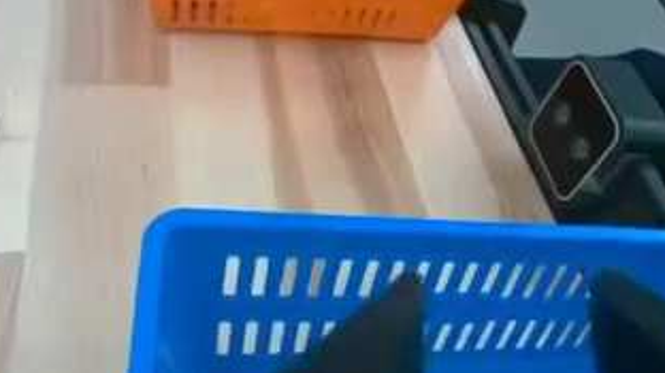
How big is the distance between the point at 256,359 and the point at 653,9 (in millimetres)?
2320

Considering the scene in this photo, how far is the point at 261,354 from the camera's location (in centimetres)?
19.8

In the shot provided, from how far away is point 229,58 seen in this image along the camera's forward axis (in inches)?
11.67

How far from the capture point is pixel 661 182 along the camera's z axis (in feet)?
0.76

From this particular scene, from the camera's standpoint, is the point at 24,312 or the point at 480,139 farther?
the point at 480,139

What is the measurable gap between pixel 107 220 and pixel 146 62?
0.08 metres

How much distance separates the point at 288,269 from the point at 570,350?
0.10 meters

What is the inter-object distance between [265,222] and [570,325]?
0.10 m

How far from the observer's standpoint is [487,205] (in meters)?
0.27

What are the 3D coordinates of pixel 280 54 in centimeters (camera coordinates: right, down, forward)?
(-2.1, -5.7, 30.5)

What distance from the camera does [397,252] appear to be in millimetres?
179

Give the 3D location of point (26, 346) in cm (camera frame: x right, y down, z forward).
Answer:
(-8.1, 4.3, 20.2)

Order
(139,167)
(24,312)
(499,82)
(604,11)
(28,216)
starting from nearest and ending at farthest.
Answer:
(24,312)
(28,216)
(139,167)
(499,82)
(604,11)

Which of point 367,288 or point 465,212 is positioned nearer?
point 367,288

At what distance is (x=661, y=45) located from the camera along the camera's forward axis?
2.01 metres

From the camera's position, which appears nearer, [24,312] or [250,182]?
[24,312]

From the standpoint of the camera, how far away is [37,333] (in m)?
0.20

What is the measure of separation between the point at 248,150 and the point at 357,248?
10.0 centimetres

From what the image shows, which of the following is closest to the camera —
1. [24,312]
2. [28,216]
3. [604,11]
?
[24,312]

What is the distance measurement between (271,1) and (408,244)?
15.0 cm

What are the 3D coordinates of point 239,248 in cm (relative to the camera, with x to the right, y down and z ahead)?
(-2.1, 1.5, 17.1)

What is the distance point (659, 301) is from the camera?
3.40 inches

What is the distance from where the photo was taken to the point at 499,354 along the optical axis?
215 millimetres
